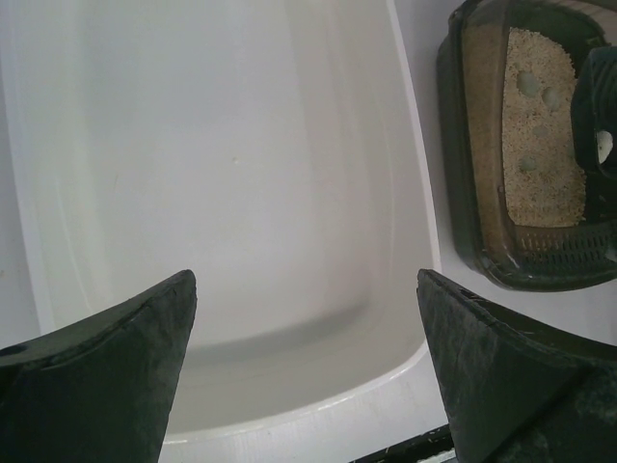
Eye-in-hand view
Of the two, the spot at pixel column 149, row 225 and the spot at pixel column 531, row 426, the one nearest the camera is the spot at pixel column 531, row 426.
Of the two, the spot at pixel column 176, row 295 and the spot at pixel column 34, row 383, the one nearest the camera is the spot at pixel column 34, row 383.
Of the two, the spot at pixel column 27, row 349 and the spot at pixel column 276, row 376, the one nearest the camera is the spot at pixel column 27, row 349.
